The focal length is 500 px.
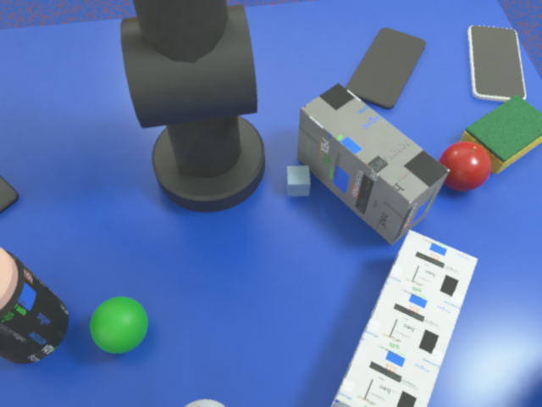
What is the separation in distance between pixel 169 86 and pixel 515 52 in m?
0.550

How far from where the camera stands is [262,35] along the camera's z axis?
0.782 meters

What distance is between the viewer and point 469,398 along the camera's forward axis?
507 millimetres

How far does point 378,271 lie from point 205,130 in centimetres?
25.1

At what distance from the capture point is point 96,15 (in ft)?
7.075

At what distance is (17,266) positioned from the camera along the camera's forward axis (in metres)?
0.452

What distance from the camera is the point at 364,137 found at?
55.3 cm

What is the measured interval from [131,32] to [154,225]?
238mm

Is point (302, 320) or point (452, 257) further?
point (302, 320)

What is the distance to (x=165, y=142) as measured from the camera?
632 mm

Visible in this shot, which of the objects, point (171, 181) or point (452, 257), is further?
point (171, 181)

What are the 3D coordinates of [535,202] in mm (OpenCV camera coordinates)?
(327, -2, 624)

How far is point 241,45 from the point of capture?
45.9 cm

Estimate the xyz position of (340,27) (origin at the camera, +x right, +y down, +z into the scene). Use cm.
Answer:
(10.9, -27.5, 79.0)

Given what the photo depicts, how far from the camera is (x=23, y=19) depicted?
2146 mm

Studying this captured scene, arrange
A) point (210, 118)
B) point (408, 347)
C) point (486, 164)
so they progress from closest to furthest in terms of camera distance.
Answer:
point (408, 347), point (210, 118), point (486, 164)

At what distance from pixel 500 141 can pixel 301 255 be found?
0.290 meters
